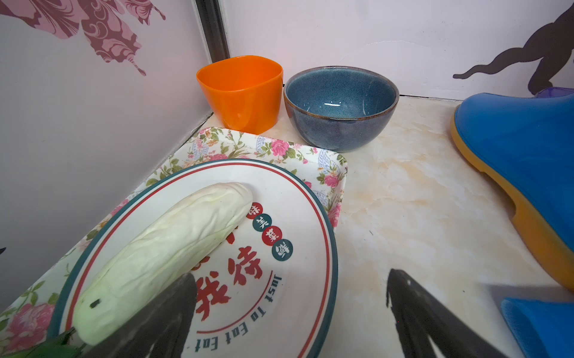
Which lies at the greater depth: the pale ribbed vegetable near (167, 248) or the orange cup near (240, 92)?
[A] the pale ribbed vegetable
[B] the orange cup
B
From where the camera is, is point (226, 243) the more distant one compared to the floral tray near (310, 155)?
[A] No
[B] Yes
A
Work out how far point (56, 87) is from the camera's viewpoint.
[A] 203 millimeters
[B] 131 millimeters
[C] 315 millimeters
A
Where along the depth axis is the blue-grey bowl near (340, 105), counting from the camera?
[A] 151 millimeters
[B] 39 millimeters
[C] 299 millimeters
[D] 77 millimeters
C
